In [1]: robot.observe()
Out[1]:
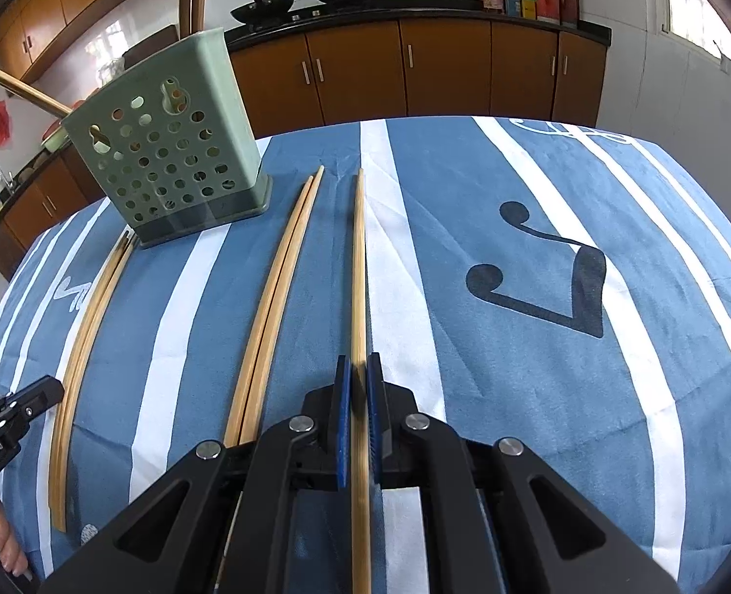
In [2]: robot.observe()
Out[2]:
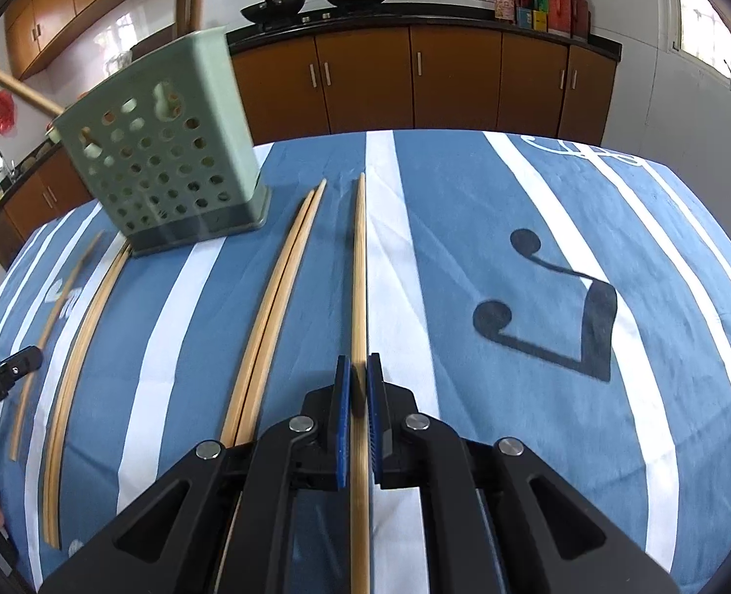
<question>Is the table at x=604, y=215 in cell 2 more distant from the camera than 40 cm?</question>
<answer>no</answer>
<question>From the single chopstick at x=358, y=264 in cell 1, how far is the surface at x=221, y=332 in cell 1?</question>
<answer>8.5 cm</answer>
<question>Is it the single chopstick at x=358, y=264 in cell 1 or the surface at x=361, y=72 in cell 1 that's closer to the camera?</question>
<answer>the single chopstick at x=358, y=264 in cell 1</answer>
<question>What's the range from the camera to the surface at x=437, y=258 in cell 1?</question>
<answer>16.6 cm</answer>
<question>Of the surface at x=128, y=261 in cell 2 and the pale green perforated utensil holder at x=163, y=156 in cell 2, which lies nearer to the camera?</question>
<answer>the pale green perforated utensil holder at x=163, y=156 in cell 2</answer>
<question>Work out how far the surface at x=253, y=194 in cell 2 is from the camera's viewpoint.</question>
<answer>19.1 cm</answer>
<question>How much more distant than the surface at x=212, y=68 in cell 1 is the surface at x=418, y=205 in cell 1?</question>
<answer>7.5 cm</answer>
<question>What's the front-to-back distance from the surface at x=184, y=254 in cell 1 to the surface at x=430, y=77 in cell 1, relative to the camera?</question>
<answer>83.6 cm</answer>
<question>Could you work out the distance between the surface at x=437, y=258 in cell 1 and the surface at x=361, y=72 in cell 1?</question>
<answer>124.0 cm</answer>
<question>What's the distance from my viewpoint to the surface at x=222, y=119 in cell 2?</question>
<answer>13.9 cm</answer>
